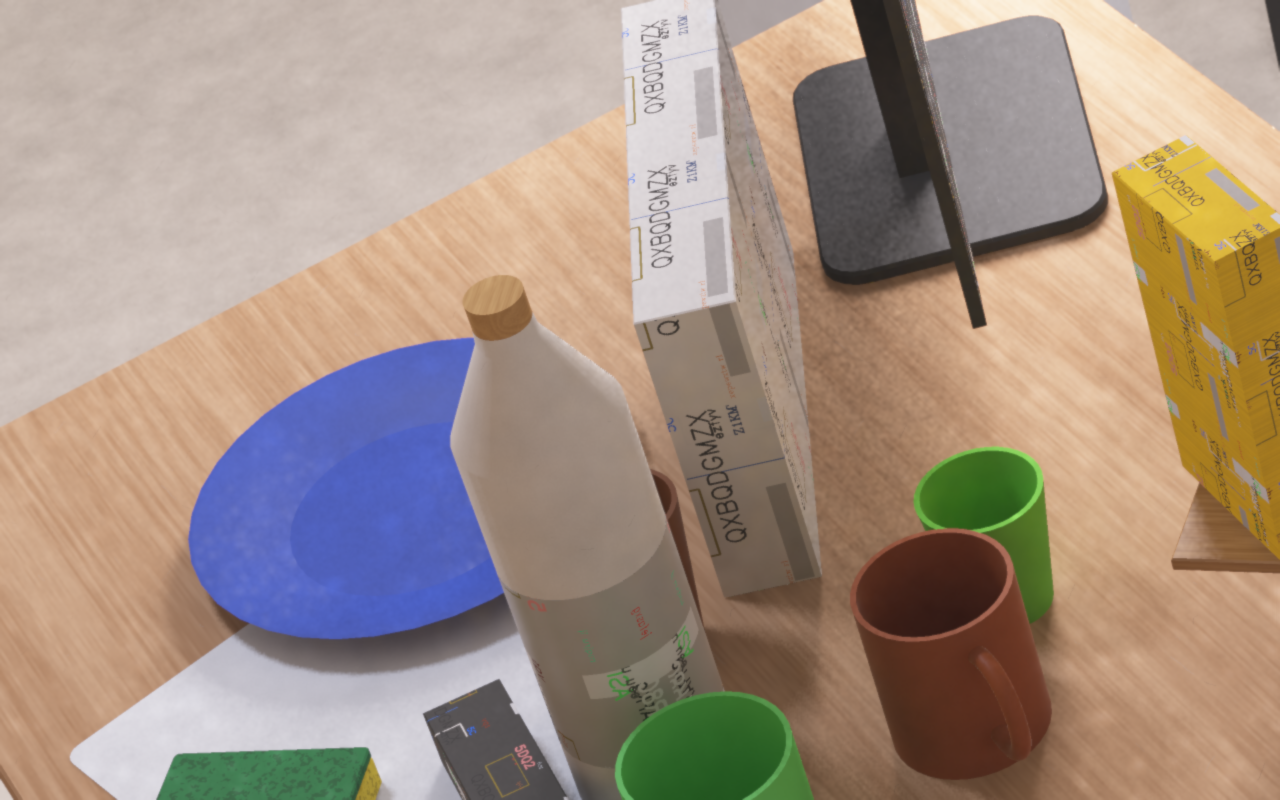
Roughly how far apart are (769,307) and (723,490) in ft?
0.41

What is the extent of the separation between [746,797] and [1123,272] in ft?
1.70

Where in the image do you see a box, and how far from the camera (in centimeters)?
(717, 296), 227.5 centimeters

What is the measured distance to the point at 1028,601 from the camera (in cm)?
229.9

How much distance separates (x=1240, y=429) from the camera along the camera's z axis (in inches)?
83.61

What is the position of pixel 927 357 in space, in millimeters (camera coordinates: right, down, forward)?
(161, -24, 2506)

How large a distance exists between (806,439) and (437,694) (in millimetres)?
251

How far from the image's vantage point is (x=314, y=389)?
2597mm

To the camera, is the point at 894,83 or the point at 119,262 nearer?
the point at 894,83

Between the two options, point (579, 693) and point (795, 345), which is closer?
point (579, 693)

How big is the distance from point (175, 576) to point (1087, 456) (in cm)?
52.4

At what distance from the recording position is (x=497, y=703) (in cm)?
231.2

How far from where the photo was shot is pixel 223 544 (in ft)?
8.24

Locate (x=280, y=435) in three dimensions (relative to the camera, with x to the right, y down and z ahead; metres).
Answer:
(-0.207, 0.020, 2.578)

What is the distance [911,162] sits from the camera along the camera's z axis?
8.606 feet

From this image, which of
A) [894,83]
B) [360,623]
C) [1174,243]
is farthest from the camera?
[894,83]

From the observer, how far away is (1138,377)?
8.018ft

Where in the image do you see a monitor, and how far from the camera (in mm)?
(990,134), 2640 mm

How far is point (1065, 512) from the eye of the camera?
7.782 feet
